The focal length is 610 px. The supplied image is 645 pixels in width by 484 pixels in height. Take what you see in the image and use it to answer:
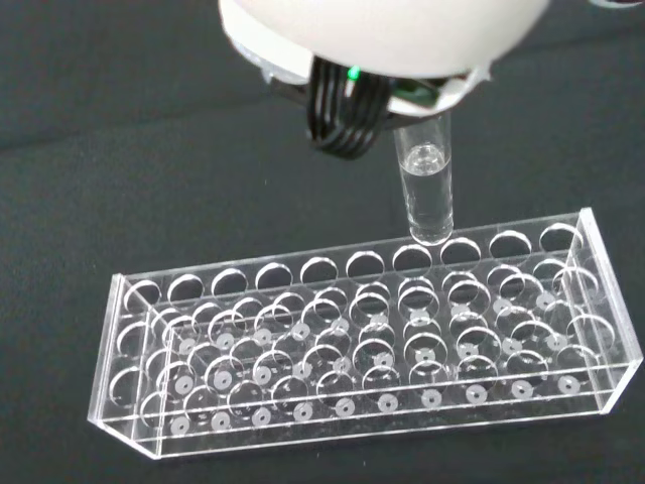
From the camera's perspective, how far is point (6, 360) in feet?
1.32

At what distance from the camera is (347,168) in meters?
0.44

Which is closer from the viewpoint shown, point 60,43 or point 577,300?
point 577,300

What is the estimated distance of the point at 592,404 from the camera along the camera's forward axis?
0.32 m

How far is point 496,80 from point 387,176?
4.57 inches

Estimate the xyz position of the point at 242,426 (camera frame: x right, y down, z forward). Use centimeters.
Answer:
(-4.7, 10.4, 34.9)

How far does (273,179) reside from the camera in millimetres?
445

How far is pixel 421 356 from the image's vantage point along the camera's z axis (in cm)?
34.8

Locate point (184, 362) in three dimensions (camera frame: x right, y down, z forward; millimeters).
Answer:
(-84, 72, 371)

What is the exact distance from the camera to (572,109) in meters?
0.43

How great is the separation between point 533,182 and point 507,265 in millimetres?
75

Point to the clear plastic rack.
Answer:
(363, 342)

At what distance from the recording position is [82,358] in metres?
0.39

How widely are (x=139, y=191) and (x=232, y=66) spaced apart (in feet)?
0.45

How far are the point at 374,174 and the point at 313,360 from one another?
14.3cm

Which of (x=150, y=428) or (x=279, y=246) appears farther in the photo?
(x=279, y=246)

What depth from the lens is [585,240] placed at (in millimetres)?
301

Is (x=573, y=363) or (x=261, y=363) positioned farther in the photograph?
(x=261, y=363)
